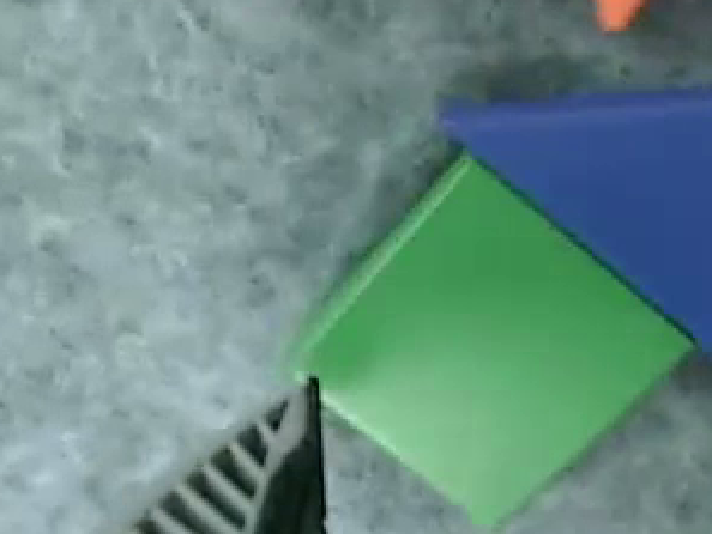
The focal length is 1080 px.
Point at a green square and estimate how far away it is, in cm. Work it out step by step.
Position in the image: (485, 348)
Edges: (377, 252), (588, 443)
Span in the image = √((588 - 377)² + (443 - 252)²) = 285 px
Real span ≈ 3.5 cm
Distance from the camera = focal length × real span / span in the image = 1080 × 3.5 / 285 = 13.3 cm
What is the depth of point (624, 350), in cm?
12.9
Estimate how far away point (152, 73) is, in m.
0.13
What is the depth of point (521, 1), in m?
0.13
